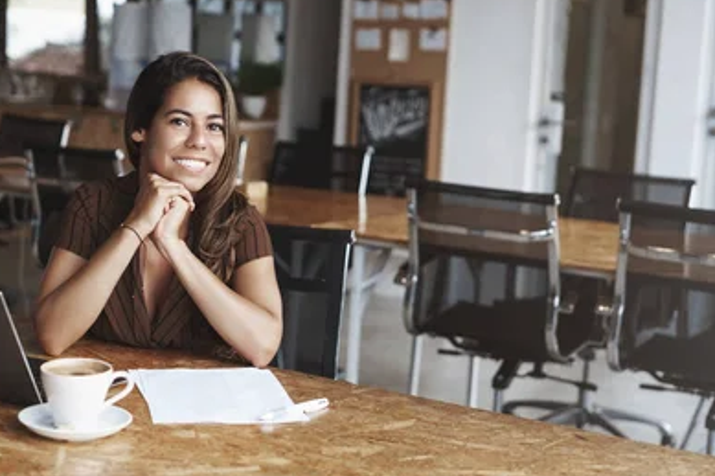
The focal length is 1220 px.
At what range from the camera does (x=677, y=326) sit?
3473mm

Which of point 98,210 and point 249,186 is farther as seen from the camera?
point 249,186

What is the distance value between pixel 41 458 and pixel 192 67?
3.13 feet

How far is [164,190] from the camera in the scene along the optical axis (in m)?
2.01

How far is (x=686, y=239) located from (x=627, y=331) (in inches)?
14.7

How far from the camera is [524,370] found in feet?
17.7

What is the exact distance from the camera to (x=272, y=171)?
5.45 meters

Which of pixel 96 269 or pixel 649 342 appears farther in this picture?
pixel 649 342

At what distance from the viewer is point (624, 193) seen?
15.4 feet

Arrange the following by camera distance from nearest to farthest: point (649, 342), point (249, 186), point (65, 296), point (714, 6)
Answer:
point (65, 296) < point (649, 342) < point (249, 186) < point (714, 6)

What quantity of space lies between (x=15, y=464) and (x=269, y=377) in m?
0.54

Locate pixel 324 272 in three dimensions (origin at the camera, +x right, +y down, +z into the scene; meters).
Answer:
(-0.06, 0.06, 2.24)

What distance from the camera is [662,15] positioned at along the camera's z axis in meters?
6.39

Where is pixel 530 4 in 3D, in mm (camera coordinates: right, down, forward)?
(945, -1278, 6705)

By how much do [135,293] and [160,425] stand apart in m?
0.58

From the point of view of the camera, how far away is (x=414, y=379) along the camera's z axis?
4096 millimetres

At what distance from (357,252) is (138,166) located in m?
2.05

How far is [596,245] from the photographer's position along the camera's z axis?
3.92m

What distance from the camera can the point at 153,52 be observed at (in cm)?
811

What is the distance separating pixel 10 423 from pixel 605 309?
230 cm

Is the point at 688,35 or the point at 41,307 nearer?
the point at 41,307

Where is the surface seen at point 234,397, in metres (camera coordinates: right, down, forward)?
(-0.17, 0.22, 1.70)

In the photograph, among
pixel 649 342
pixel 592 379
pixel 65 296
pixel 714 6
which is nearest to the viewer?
pixel 65 296
